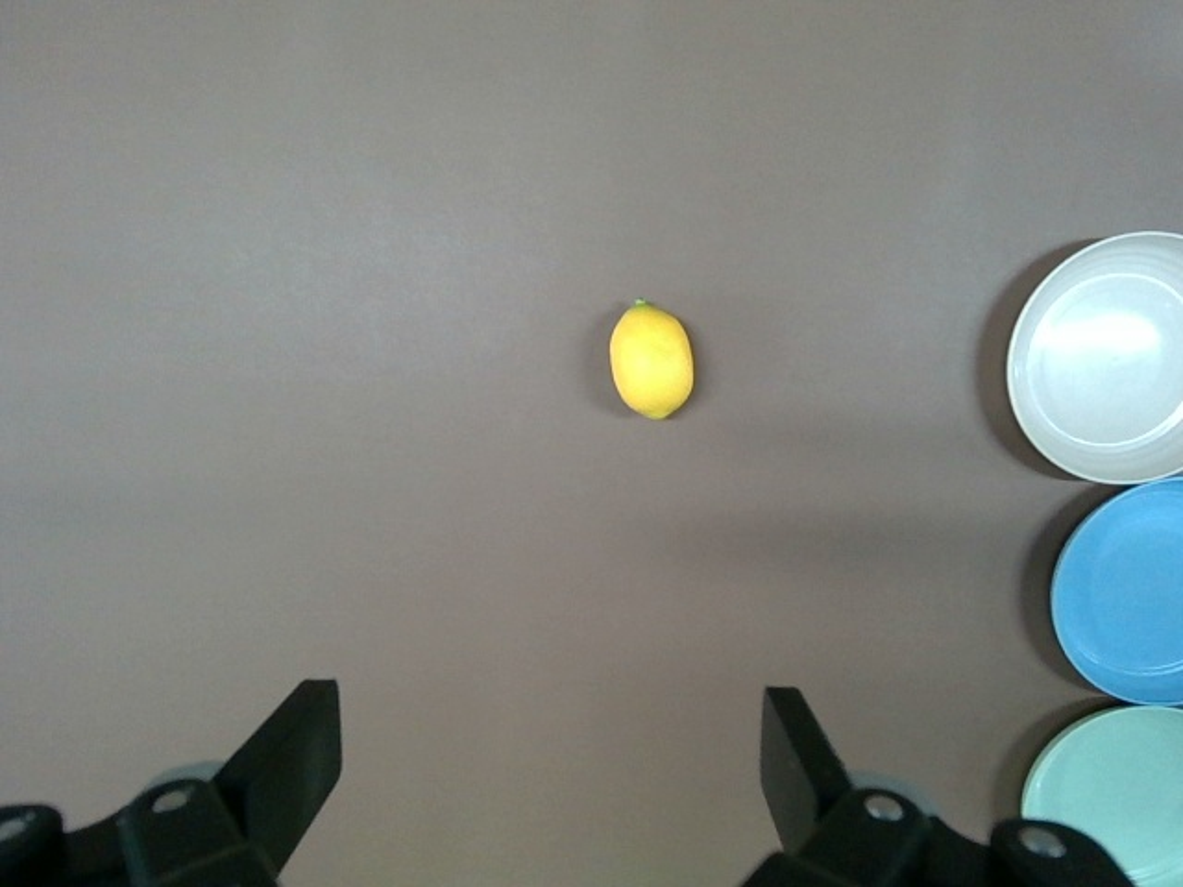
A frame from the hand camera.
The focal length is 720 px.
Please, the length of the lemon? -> 86 millimetres
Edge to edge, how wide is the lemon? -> 61 millimetres
